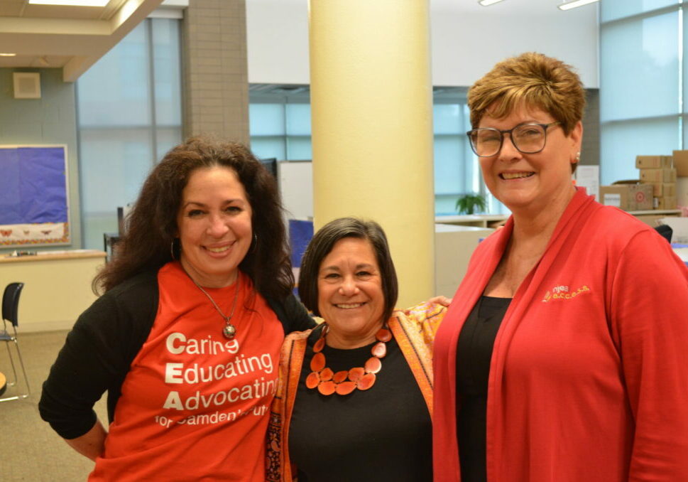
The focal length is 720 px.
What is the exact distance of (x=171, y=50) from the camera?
412 inches

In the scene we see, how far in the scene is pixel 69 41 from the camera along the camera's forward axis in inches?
297

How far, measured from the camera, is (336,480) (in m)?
1.71

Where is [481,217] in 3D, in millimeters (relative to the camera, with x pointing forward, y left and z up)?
(9008, -1713, 296)

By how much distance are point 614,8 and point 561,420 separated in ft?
45.4

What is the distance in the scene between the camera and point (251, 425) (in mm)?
1756

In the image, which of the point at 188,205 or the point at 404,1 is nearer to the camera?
the point at 188,205

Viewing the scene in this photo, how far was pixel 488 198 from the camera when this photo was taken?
1459 cm

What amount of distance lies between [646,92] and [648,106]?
26cm

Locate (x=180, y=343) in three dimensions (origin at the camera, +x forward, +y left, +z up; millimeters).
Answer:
(1721, 388, -242)

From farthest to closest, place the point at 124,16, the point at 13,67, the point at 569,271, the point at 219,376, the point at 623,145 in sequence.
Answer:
the point at 623,145, the point at 13,67, the point at 124,16, the point at 219,376, the point at 569,271

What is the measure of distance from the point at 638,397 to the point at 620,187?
973 cm

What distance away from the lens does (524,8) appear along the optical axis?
12.9 m

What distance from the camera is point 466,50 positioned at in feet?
40.7

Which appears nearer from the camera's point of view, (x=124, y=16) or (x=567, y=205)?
(x=567, y=205)

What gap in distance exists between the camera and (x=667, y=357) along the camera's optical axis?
1262 millimetres

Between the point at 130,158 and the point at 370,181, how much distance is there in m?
8.65

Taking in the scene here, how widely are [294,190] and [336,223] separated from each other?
7904 millimetres

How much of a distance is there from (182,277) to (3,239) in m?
8.89

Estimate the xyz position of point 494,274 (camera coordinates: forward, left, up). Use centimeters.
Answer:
(169, -35, -8)

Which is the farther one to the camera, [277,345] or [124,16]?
[124,16]

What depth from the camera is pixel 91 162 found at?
34.0 ft

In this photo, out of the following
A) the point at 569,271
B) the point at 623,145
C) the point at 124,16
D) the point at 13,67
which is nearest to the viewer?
the point at 569,271
